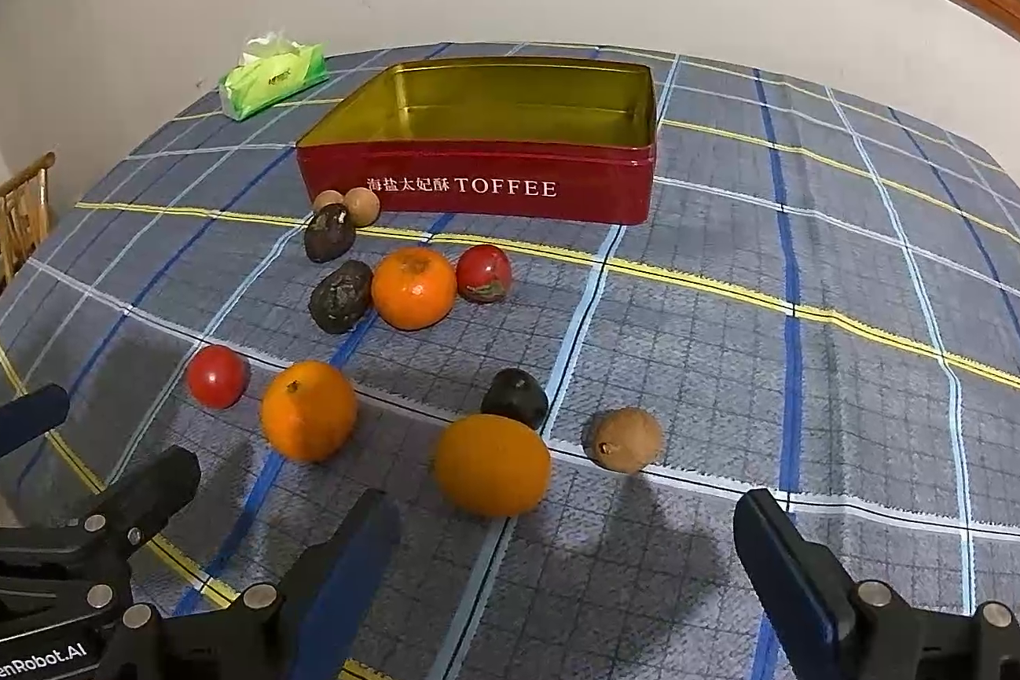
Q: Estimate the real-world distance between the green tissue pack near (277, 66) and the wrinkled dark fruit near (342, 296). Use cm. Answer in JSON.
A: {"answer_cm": 47.2}
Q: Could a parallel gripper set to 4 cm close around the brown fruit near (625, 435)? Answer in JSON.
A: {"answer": true}
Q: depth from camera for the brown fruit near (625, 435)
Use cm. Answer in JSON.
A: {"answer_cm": 17.1}
